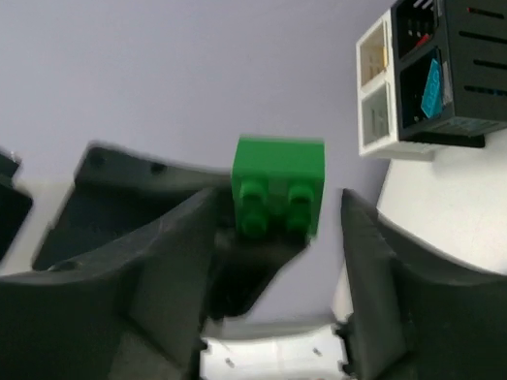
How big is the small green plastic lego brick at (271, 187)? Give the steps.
Actual size: about 3.1 cm
Edges: (232, 187), (323, 187)
Size in the image = 323 - 232 = 91 px
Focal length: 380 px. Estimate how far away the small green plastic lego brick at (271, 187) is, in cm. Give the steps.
Depth = focal length * actual size / size in the image = 380 * 3.1 / 91 = 12.9 cm
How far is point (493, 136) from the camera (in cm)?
49.0
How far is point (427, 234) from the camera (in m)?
0.612
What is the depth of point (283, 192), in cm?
13.2
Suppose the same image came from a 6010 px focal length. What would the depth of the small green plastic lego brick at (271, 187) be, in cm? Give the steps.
Depth = focal length * actual size / size in the image = 6010 * 3.1 / 91 = 204.7 cm
